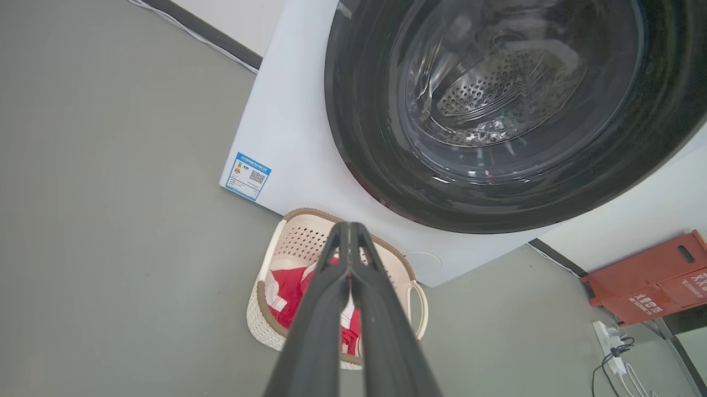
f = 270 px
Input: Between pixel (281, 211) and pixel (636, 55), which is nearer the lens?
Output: pixel (636, 55)
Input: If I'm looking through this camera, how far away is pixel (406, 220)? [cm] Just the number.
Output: 56.2
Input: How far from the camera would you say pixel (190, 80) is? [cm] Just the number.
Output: 75.1
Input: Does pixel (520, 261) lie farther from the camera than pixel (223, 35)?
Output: yes
